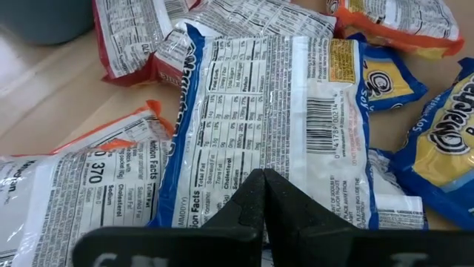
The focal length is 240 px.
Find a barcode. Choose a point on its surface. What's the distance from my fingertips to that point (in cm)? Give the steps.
Where the fingertips would meet: pixel (261, 178), depth ~ 11.0 cm
Barcode: pixel (320, 144), depth ~ 12.5 cm
Forward = object depth - fingertip depth = 12.5 - 11.0 = 1.5 cm
Right of the fingertips ~ 3.2 cm
Down from the fingertips ~ -1.5 cm
Total distance = sqrt(forward**2 + right**2 + down**2) = sqrt(1.5**2 + 3.2**2 + (-1.5)**2) = 3.8 cm
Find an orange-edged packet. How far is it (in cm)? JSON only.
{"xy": [412, 26], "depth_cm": 20.3}
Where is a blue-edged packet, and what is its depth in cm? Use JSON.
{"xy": [395, 89], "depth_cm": 20.4}
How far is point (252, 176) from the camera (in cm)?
9.5
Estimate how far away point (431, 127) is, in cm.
17.7
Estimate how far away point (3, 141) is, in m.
0.203
